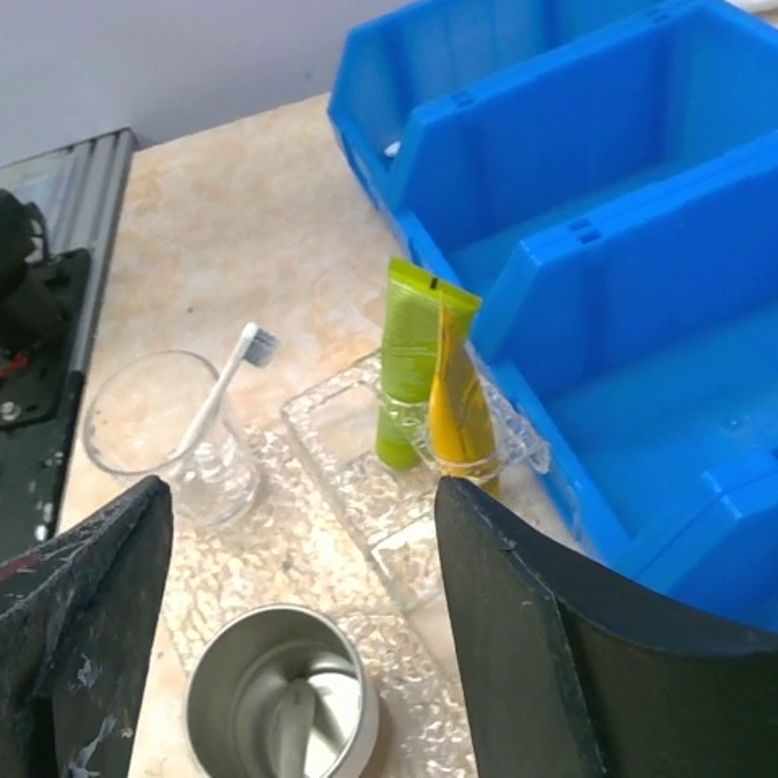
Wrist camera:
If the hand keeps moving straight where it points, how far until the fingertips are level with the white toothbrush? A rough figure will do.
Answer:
~14 centimetres
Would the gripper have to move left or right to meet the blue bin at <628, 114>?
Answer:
Right
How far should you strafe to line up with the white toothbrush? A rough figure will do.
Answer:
Left: 3 centimetres
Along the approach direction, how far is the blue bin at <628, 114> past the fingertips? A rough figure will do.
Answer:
~38 centimetres
